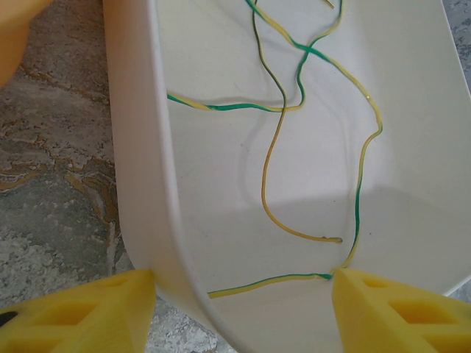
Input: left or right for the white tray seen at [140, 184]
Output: left
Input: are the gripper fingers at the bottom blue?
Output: No, they're yellow.
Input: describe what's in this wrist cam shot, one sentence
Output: Yellow gripper fingers are over a white tray holding several thin wires, mostly green and yellow, on a grey and brown stone-like surface.
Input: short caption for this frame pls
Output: Loose wires in a white tray
